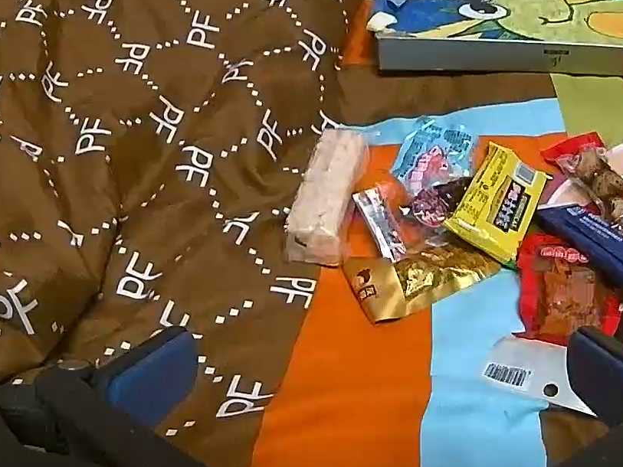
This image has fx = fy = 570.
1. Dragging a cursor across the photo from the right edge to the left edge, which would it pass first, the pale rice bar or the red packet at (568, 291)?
the red packet
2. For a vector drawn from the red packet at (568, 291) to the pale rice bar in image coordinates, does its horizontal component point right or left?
left
